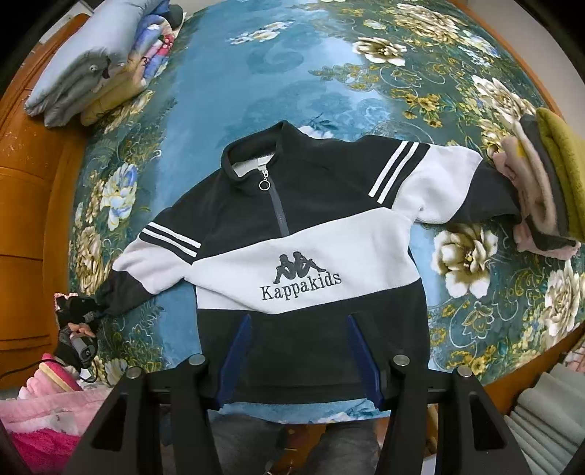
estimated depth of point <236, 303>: 38.8 cm
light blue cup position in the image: light blue cup not found
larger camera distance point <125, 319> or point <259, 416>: point <125, 319>
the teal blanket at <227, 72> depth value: 47.3 cm
